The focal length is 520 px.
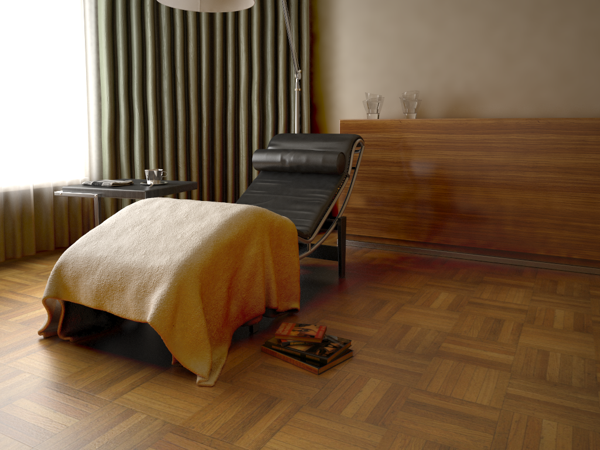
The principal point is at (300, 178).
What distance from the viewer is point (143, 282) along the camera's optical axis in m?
1.75

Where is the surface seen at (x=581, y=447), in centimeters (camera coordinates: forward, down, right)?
(135, 70, 73)

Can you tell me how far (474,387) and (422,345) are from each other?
13.3 inches

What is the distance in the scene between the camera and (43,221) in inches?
131

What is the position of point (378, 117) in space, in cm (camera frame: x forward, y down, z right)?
(368, -43, 56)

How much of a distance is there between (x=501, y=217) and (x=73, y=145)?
9.23 feet

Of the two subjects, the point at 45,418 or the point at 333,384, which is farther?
the point at 333,384

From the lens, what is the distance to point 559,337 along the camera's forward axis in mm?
2065

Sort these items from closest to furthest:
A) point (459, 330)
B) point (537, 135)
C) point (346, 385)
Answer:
point (346, 385), point (459, 330), point (537, 135)

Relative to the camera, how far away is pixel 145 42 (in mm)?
3620

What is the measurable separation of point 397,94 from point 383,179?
2.45 feet

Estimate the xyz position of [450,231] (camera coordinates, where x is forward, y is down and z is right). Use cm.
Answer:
(334, 34, 97)

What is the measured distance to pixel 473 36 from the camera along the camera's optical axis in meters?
3.60

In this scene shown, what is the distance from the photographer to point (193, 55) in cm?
371

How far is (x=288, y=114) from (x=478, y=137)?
4.79ft

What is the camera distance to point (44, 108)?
10.7 feet

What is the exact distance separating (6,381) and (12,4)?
90.1 inches

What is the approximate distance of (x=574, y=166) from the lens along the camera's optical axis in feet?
9.77

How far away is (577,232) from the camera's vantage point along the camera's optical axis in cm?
300

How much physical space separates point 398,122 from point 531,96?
907 millimetres

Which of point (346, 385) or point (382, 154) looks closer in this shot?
point (346, 385)

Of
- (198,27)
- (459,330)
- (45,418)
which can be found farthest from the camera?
(198,27)
